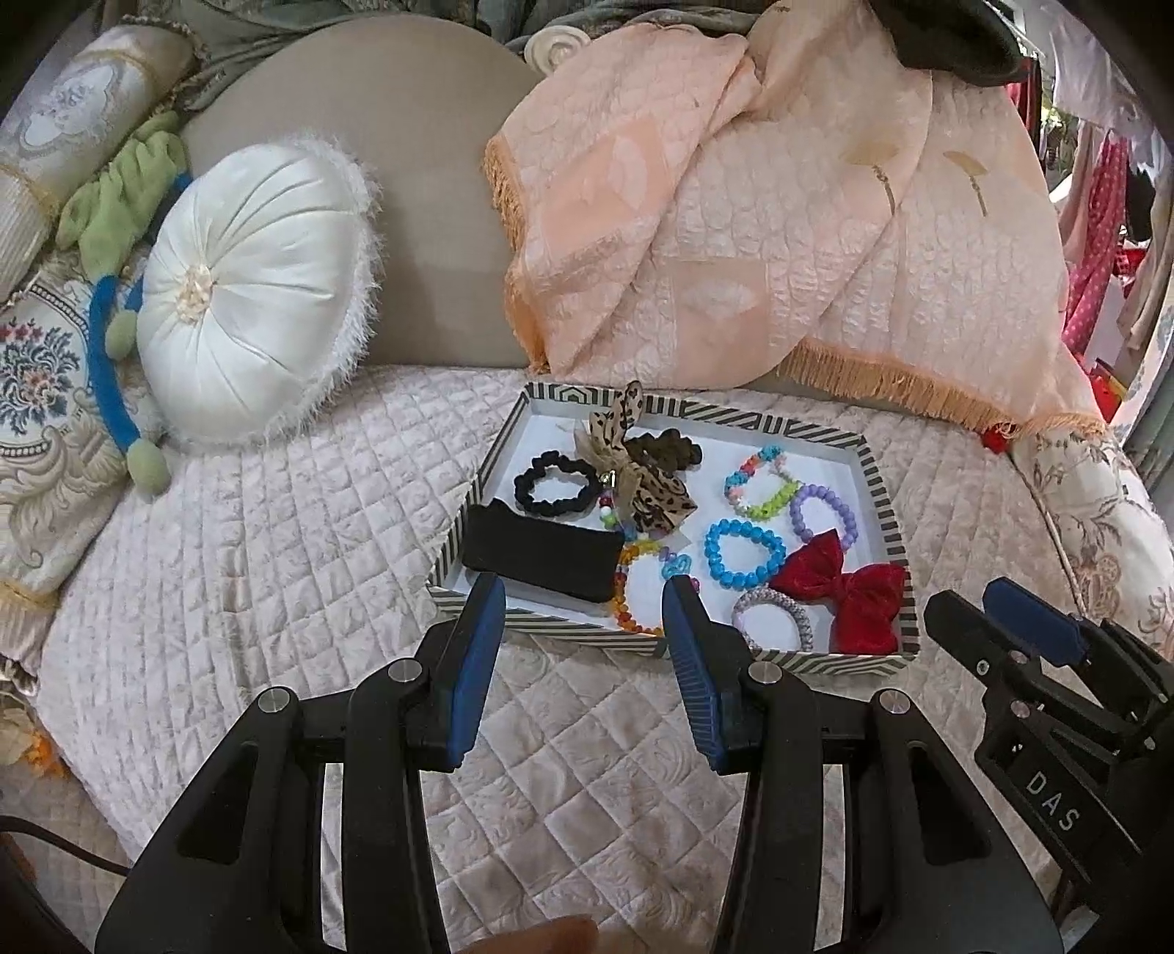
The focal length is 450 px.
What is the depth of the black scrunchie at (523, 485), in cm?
37.6
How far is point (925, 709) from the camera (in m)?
0.220
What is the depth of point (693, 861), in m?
0.175
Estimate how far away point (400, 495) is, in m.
0.372
